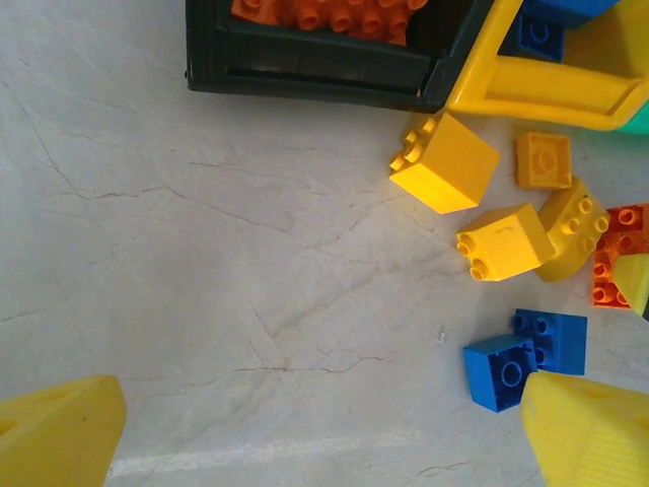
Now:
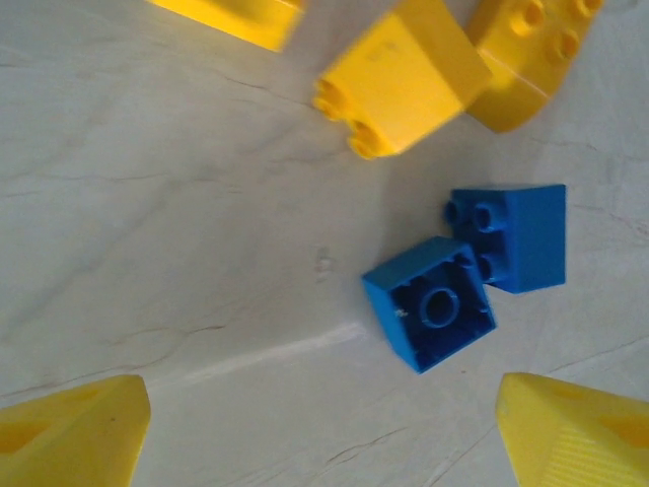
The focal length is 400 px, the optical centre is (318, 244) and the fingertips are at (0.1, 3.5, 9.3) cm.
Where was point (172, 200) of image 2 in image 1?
[375, 278]
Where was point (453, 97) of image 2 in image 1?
[536, 260]
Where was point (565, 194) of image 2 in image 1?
[586, 322]
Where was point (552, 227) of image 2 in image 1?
[578, 339]
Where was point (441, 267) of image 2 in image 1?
[514, 350]
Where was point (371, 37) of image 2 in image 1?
[500, 222]
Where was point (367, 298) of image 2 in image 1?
[463, 362]
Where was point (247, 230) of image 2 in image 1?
[407, 305]
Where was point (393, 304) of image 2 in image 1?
[490, 363]
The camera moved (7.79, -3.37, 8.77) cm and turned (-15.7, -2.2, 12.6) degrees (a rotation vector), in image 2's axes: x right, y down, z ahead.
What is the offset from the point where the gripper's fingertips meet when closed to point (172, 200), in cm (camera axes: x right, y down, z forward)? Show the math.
Match in image 1: (375, 278)
Lens distortion: small
Without the rotation = (375, 278) rotated by (15.7, 2.2, -12.6) degrees = (386, 153)
Shift in x = 386 - 172 = 214 px
Pixels from centre = 386 - 318 = 68 px
Depth = (focal length · move right - pixels from centre · move ahead) / shift = (400 · 7.79 - 68 · 8.77) / 214 = (3116 - 596.36) / 214 = 2519.64 / 214 = 11.8 cm
Right of the camera = (x - centre x) · depth / focal length = (172 - 318) · 11.8 / 400 = -4.3 cm
Down from the camera = (y - centre y) · depth / focal length = (200 - 244) · 11.8 / 400 = -1.3 cm
From the fingertips = (right, down, depth) - fingertips = (-4.3, -1.3, 11.8) - (0.1, 3.5, 9.3) = (-4.4, -4.8, 2.5) cm
Between the fingers? no
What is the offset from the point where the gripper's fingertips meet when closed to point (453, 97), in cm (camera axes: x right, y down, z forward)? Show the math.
Match in image 1: (536, 260)
Lens distortion: small
Without the rotation = (536, 260) rotated by (15.7, 2.2, -12.6) degrees = (552, 95)
Shift in x = 552 - 453 = 99 px
Pixels from centre = 552 - 318 = 234 px
Depth = (focal length · move right - pixels from centre · move ahead) / shift = (400 · 7.79 - 234 · 8.77) / 99 = (3116 - 2052.18) / 99 = 1063.82 / 99 = 10.7 cm
Right of the camera = (x - centre x) · depth / focal length = (453 - 318) · 10.7 / 400 = 3.6 cm
Down from the camera = (y - centre y) · depth / focal length = (97 - 244) · 10.7 / 400 = -3.9 cm
From the fingertips = (right, down, depth) - fingertips = (3.6, -3.9, 10.7) - (0.1, 3.5, 9.3) = (3.5, -7.4, 1.4) cm
Between the fingers? no
